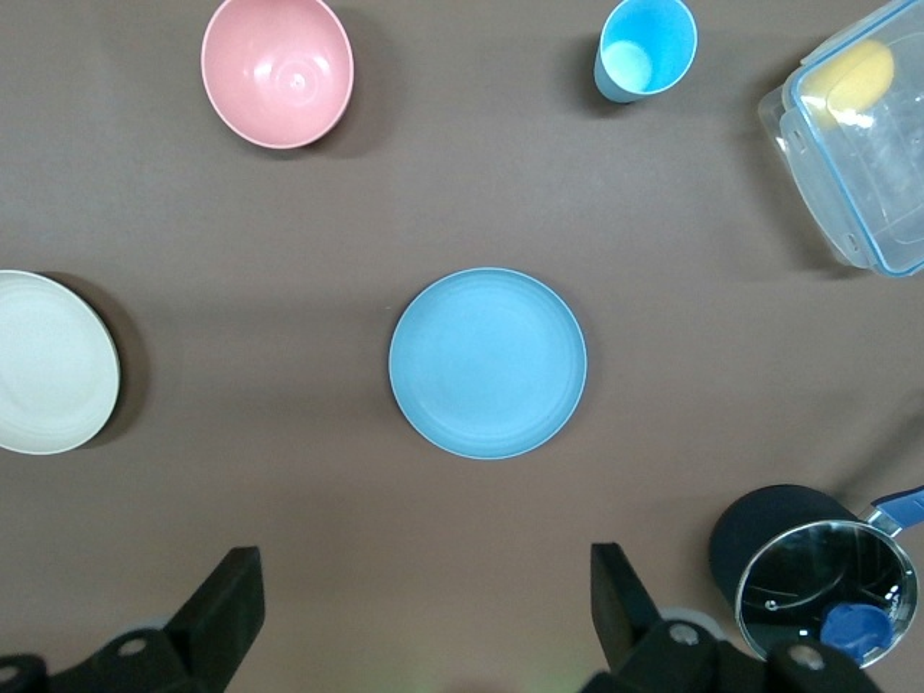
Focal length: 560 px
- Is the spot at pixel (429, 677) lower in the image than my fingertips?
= yes
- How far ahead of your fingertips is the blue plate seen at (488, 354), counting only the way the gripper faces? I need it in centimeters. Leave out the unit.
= 41.8
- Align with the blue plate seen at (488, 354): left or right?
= right
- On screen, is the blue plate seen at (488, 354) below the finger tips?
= no
